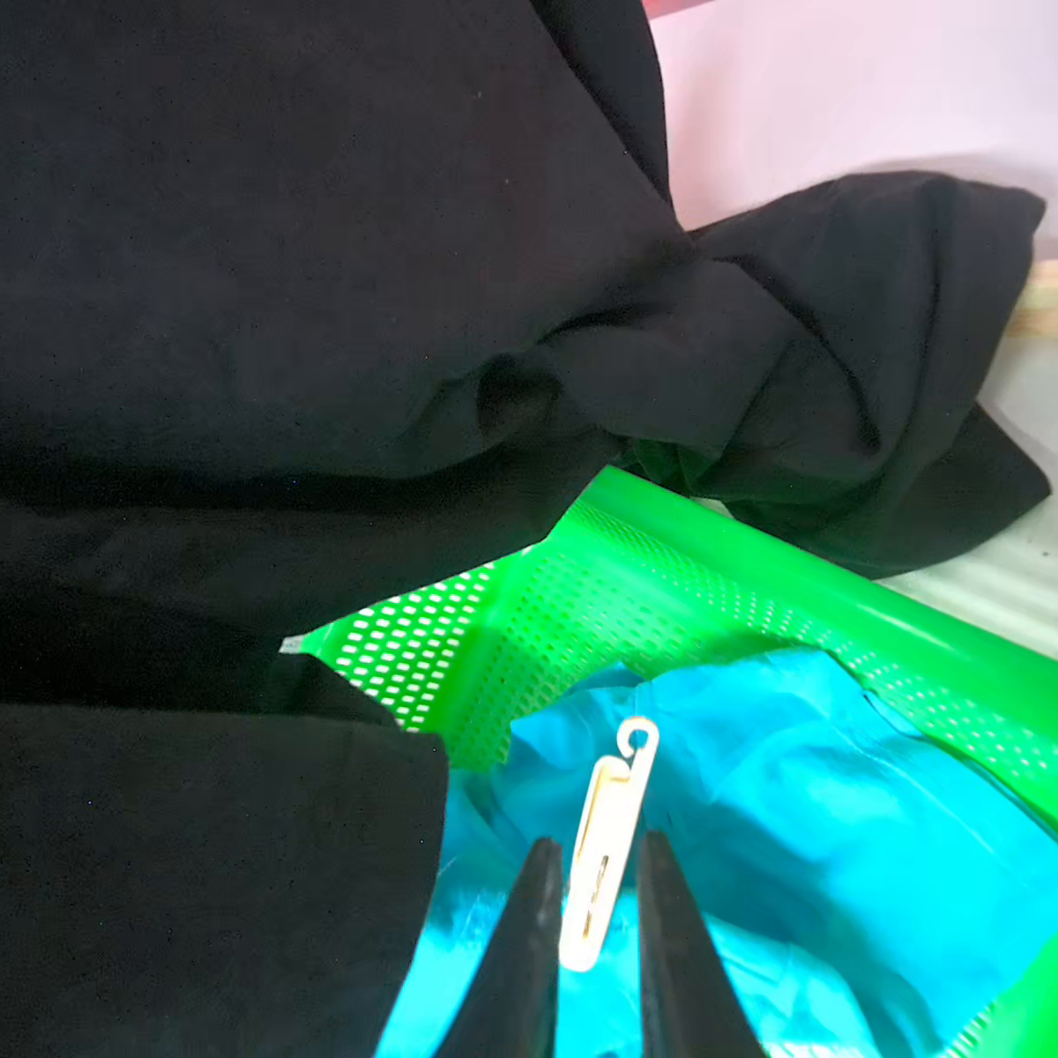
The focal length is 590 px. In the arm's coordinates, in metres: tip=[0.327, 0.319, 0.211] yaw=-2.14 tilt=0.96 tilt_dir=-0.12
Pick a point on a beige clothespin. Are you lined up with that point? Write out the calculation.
Beige clothespin: pixel (603, 852)
Going straight down, the gripper lands at: (832, 815)
Error right in the image: about 0.000 m
Error up in the image: about 0.002 m
Image right, in the arm's axes = (cos(yaw), sin(yaw)) = (cos(-2.14), sin(-2.14)) = (-0.539, -0.842)
Image up, in the arm's axes = (-sin(yaw), cos(yaw)) = (0.842, -0.539)
Move = error right * image right + error up * image up = 0.000 * (-0.539, -0.842) + 0.002 * (0.842, -0.539) = (0.002, -0.001) m
Target = tip + move = (0.327, 0.319) + (0.002, -0.001) = (0.329, 0.318) m
Distance to move = sqrt(0.002^2 + (-0.001)^2) = 0.002 m
Lined up (within 0.02 m)? 0.002 < 0.02, so yes
